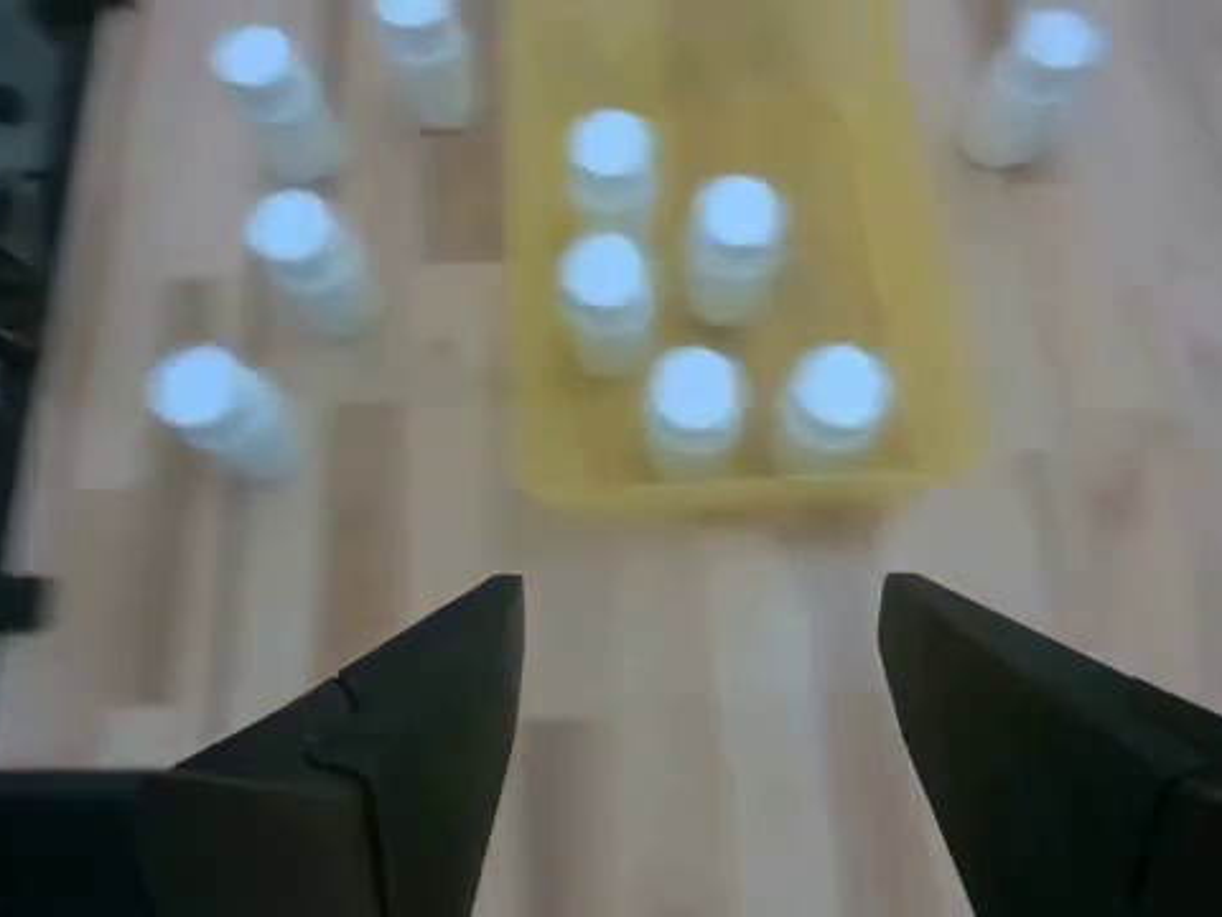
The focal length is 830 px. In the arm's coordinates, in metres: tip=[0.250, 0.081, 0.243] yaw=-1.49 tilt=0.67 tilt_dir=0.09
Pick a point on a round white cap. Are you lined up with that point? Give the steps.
Round white cap: pixel (739, 215)
Where the gripper would land if lowered straight down: (656, 694)
Gap right in the image: about 0.034 m
Gap up in the image: about 0.191 m
Image right, in the arm's axes = (cos(yaw), sin(yaw)) = (cos(-1.49), sin(-1.49)) = (0.081, -0.997)
Image up, in the arm's axes = (-sin(yaw), cos(yaw)) = (0.997, 0.081)
Move = gap right * image right + gap up * image up = 0.034 * (0.081, -0.997) + 0.191 * (0.997, 0.081) = (0.193, -0.018) m
New position = tip + move = (0.250, 0.081) + (0.193, -0.018) = (0.443, 0.063) m
Distance to move = sqrt(0.193^2 + (-0.018)^2) = 0.194 m
Lined up (within 0.02 m)? 0.194 >= 0.02, so no
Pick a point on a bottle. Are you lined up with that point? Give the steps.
Bottle: pixel (258, 64)
Where the gripper would land if lowered straight down: (656, 694)
Gap right in the image: about -0.182 m
Gap up in the image: about 0.273 m
Image right, in the arm's axes = (cos(yaw), sin(yaw)) = (cos(-1.49), sin(-1.49)) = (0.081, -0.997)
Image up, in the arm's axes = (-sin(yaw), cos(yaw)) = (0.997, 0.081)
Move = gap right * image right + gap up * image up = -0.182 * (0.081, -0.997) + 0.273 * (0.997, 0.081) = (0.257, 0.204) m
New position = tip + move = (0.250, 0.081) + (0.257, 0.204) = (0.507, 0.285) m
Distance to move = sqrt(0.257^2 + 0.204^2) = 0.328 m
Lined up (within 0.02 m)? 0.328 >= 0.02, so no
